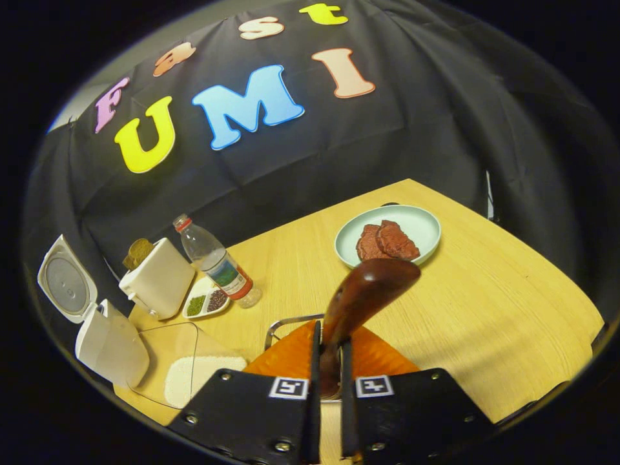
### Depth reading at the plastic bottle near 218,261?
Depth: 322 mm.

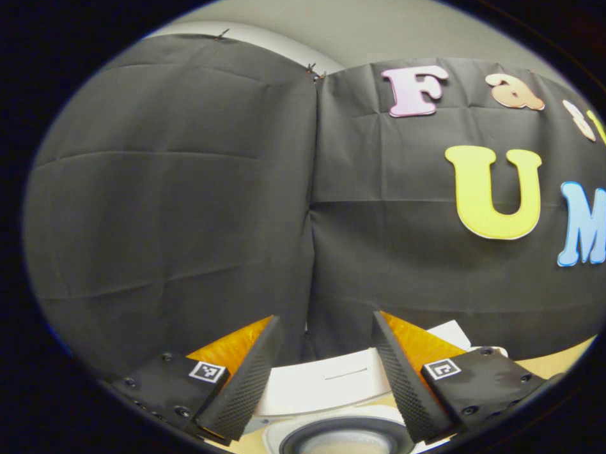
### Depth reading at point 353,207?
Depth: 749 mm.

